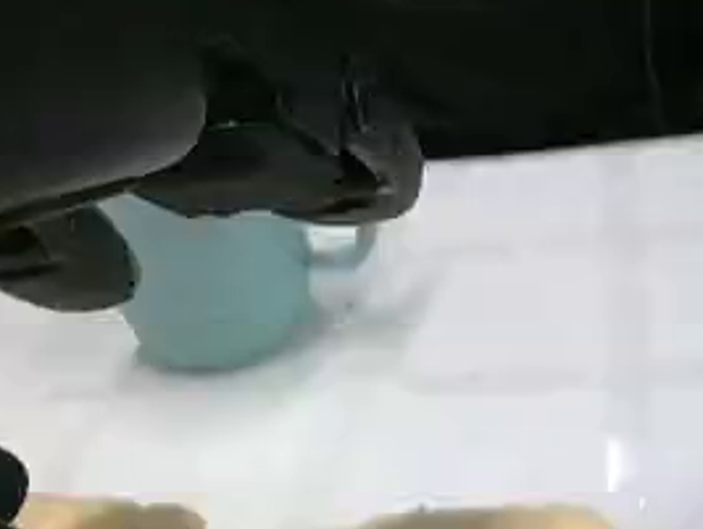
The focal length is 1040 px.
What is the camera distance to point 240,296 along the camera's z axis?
0.37 meters

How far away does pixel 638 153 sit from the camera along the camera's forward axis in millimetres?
471

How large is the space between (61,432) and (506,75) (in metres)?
0.63

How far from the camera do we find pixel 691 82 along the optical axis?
33.83 inches

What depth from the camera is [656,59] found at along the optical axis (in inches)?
33.39

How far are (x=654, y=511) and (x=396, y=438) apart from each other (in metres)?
0.08

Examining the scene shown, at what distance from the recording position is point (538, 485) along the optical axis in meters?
0.29

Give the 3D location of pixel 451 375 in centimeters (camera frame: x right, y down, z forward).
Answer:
(3.2, 3.7, 34.6)

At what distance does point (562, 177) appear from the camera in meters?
0.47

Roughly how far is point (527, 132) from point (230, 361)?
1.973ft

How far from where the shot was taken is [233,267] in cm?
36.1

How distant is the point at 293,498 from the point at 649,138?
668mm

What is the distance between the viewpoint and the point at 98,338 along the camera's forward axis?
1.382 ft

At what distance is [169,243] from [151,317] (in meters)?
0.03

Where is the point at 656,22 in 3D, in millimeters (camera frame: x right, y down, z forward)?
(223, -177, 834)

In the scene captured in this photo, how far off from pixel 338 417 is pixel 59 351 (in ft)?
0.47

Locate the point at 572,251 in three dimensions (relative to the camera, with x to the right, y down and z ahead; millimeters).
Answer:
(81, -4, 405)

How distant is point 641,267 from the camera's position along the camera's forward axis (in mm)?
384
